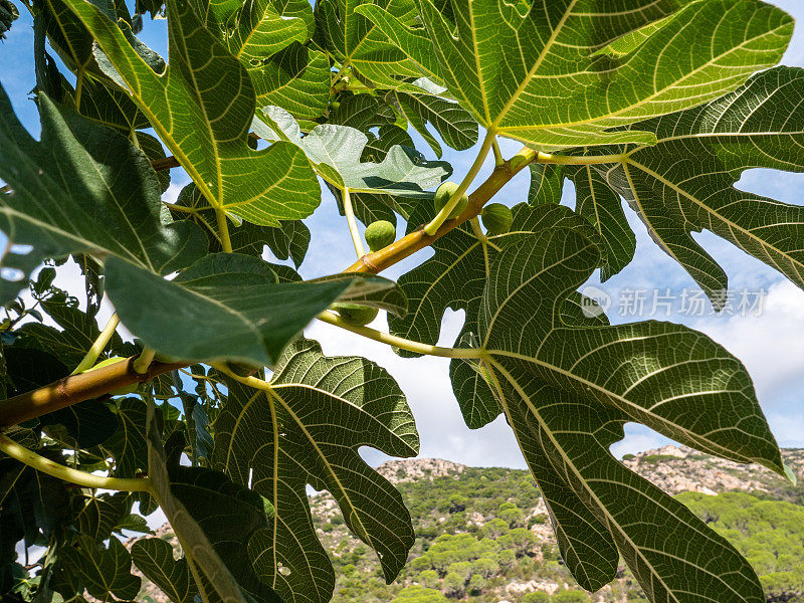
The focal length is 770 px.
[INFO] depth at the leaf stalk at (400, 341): 46.3 cm
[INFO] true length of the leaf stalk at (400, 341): 10.0 cm
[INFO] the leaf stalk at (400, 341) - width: 0.7 cm
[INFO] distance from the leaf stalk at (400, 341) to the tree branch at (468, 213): 10.1 cm
